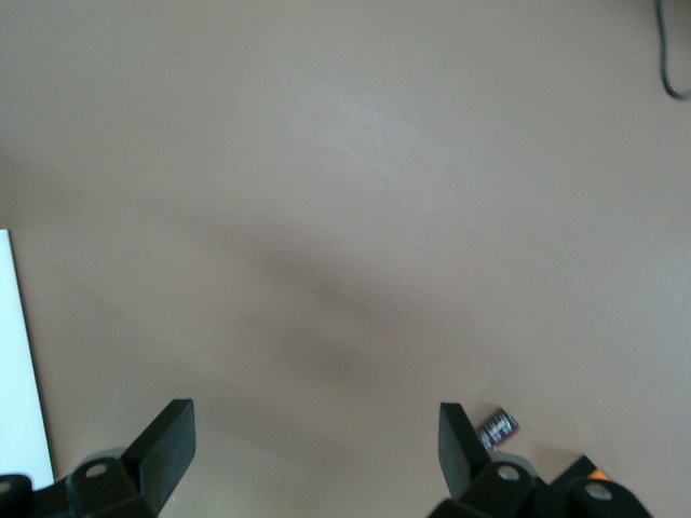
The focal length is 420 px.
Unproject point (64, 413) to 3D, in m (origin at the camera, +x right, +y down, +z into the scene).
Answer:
(-0.372, 0.201, 0.541)

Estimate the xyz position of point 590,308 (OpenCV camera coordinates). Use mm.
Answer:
(298, 58, 511)

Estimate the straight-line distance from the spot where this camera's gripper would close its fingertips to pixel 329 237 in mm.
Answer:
346

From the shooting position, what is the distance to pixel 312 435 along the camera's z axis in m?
0.543

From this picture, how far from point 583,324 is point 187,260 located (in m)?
0.493

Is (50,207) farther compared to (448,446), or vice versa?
(50,207)

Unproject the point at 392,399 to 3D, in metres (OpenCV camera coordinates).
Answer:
(0.057, 0.178, 0.534)

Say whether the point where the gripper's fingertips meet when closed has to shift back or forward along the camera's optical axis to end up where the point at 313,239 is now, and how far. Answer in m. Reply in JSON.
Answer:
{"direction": "forward", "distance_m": 0.335}

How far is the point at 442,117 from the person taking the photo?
1.557 feet

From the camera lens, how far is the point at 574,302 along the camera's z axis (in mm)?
510

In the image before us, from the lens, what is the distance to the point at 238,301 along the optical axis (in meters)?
0.513

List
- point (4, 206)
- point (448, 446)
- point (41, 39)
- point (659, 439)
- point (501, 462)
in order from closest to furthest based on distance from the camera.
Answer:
point (501, 462)
point (448, 446)
point (41, 39)
point (4, 206)
point (659, 439)

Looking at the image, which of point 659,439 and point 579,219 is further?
point 659,439

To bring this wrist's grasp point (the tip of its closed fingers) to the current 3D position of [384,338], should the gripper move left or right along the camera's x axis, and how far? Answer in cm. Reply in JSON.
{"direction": "right", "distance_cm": 5.6}

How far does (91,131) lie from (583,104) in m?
0.566

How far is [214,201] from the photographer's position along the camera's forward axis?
49.3cm

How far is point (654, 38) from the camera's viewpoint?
45.9 centimetres

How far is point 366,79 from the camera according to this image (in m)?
0.468

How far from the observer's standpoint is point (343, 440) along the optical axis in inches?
21.42

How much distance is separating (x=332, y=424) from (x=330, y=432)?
11 millimetres

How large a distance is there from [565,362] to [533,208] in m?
0.199

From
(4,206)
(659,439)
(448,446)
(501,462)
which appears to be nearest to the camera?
(501,462)

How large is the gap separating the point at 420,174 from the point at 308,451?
38.2 cm

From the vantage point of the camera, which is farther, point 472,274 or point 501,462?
point 472,274

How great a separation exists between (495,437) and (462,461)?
452 millimetres

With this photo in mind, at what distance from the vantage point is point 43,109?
0.477m

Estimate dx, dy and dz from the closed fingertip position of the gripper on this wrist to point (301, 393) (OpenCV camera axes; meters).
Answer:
(-0.048, 0.110, 0.370)
